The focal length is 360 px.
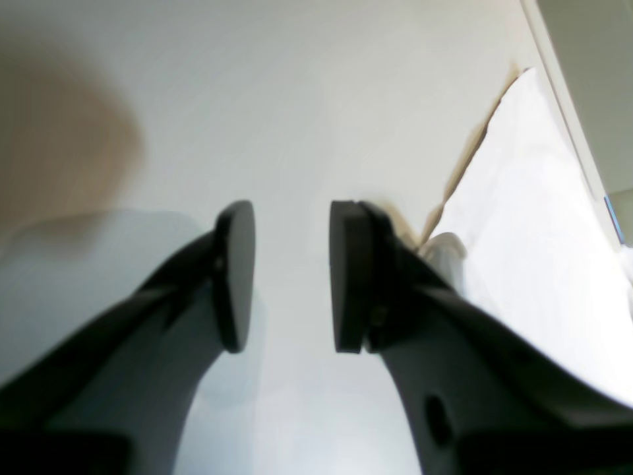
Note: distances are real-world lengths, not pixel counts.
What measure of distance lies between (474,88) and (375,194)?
20.7cm

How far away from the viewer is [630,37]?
47.8cm

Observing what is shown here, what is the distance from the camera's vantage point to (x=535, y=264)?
0.341 m

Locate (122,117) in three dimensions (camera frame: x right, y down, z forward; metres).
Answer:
(-0.073, -0.045, 0.132)

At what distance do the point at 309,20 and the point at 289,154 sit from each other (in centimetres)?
9.2

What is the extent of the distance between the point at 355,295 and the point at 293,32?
0.173 metres

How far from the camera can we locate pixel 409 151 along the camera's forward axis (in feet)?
0.818

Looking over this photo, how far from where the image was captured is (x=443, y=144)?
0.922 feet

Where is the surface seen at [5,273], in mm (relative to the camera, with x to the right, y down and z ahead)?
(-93, 11, 102)

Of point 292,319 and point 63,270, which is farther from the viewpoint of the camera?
point 292,319

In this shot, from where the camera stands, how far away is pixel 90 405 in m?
0.050

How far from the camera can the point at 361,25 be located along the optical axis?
0.807 ft

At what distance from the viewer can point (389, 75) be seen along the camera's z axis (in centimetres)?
25.4

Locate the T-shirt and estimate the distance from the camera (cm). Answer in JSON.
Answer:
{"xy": [531, 251], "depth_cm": 34.2}

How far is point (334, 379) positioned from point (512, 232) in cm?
23.9

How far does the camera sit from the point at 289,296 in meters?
0.162

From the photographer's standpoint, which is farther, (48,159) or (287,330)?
(287,330)

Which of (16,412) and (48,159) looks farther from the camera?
(48,159)
